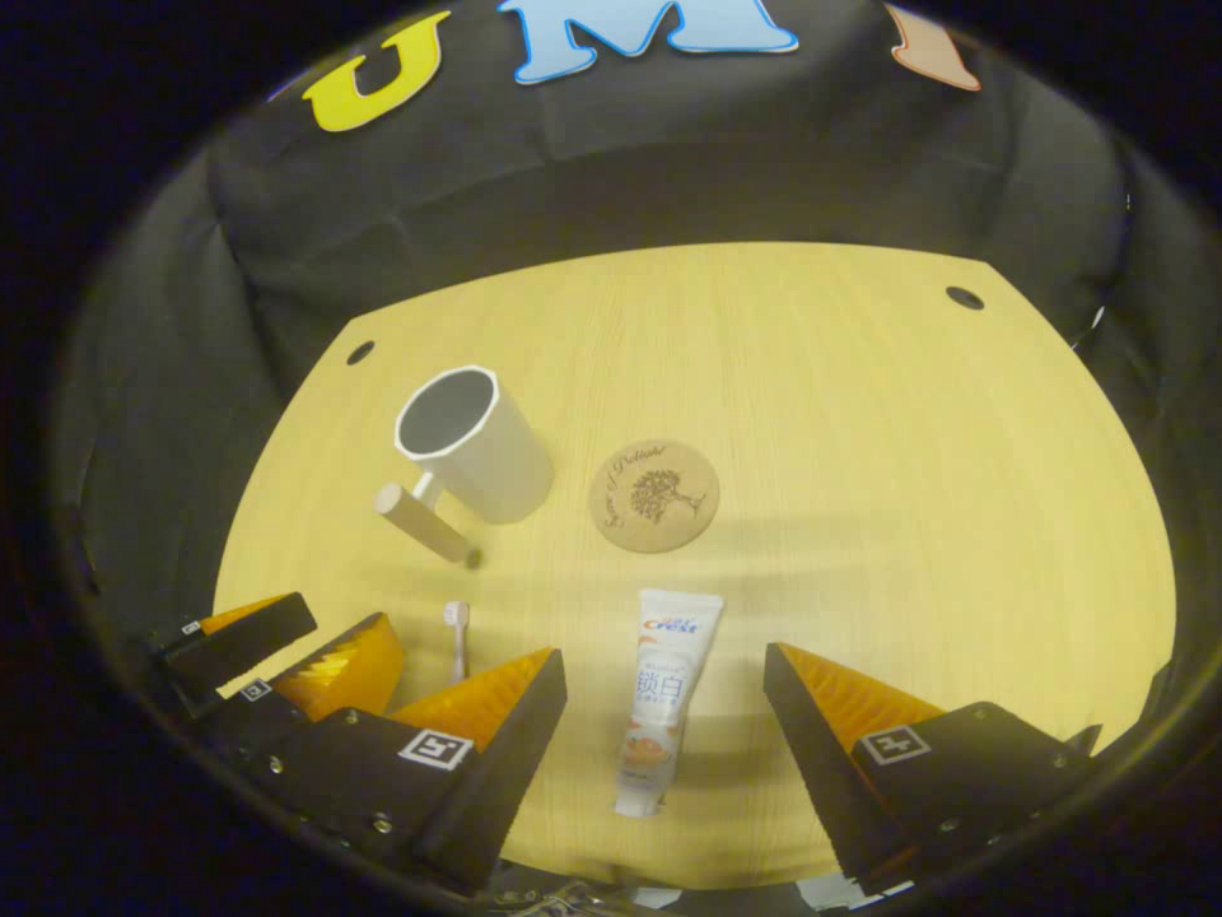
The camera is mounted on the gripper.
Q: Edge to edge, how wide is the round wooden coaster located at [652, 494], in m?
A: Approximately 0.098 m.
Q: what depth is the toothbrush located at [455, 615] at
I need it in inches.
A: Approximately 10.1 in.
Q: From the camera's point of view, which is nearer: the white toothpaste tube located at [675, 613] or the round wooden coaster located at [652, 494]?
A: The white toothpaste tube.
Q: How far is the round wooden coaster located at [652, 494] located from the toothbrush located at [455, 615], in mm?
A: Approximately 185 mm.
